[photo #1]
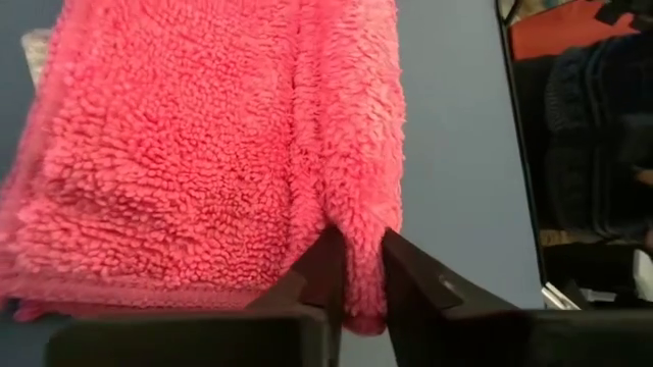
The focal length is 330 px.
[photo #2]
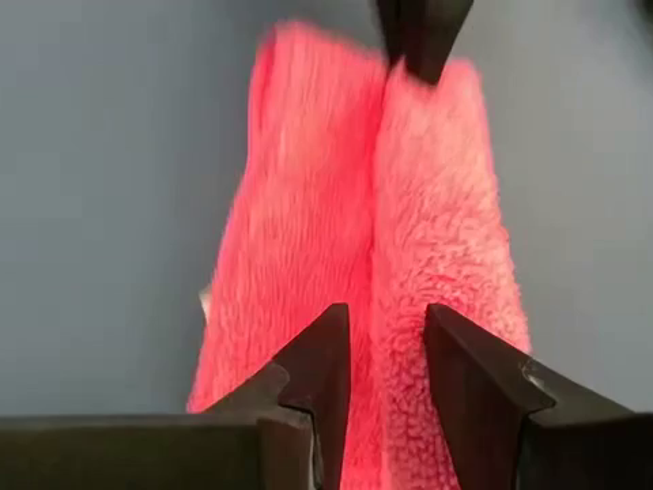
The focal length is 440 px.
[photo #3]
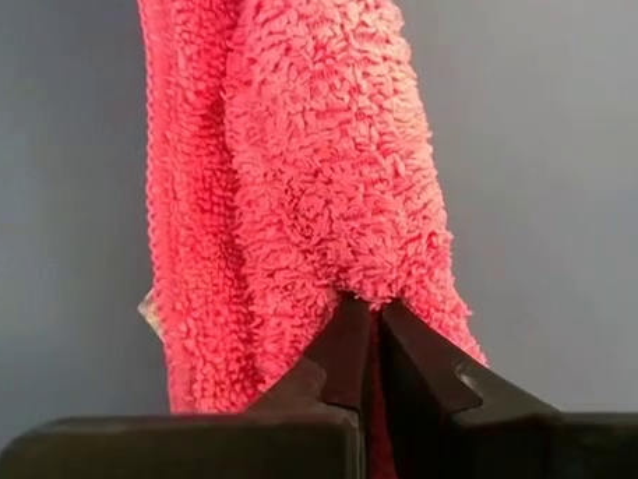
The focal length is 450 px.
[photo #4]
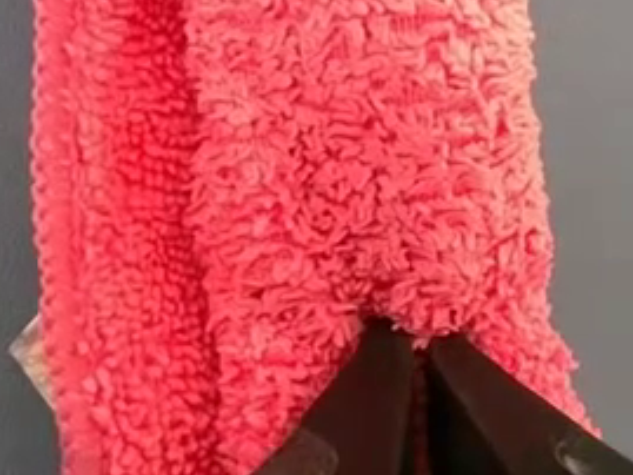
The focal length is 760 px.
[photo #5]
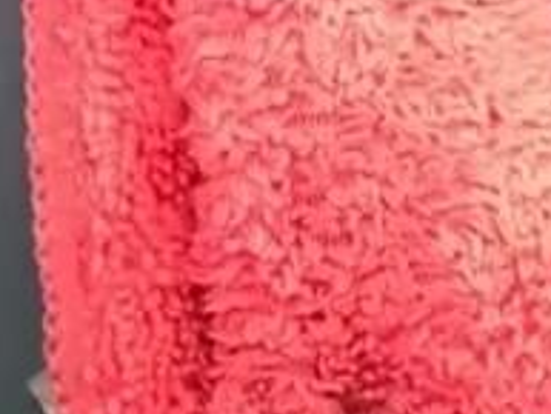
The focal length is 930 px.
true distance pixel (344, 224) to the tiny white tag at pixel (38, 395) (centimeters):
4.4
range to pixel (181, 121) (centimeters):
12.0
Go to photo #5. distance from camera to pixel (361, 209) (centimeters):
11.1
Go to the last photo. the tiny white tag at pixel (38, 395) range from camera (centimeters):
11.6
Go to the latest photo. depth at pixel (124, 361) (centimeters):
10.8
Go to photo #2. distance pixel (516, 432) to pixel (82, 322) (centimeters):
13.9
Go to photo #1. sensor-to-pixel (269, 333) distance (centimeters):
3.5
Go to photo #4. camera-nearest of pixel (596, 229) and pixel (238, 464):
pixel (238, 464)
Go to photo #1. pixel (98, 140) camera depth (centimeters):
9.8
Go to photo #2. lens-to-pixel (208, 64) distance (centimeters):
20.7
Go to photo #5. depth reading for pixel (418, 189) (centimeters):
11.1
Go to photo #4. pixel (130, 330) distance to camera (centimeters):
11.0
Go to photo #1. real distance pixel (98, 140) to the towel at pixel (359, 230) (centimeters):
8.2
